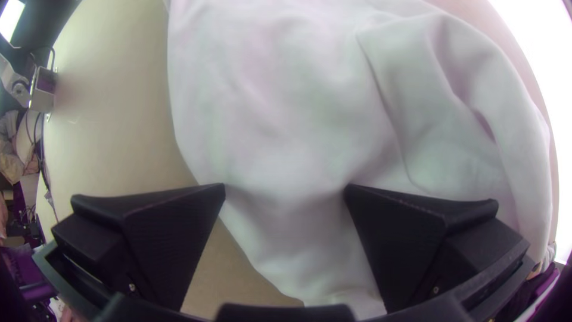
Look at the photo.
* **sensor-to-spot at [288, 172] distance (inches):** 3.7
* **camera range to the spot at [206, 210] (inches):** 3.3
* **the spot at [345, 11] z distance from camera (inches):** 4.2
* **camera-to-spot at [299, 184] distance (inches):** 3.7
* **the spot at [267, 30] depth from viewpoint (inches):** 4.1
* **depth reading for the spot at [302, 287] (inches):** 3.8
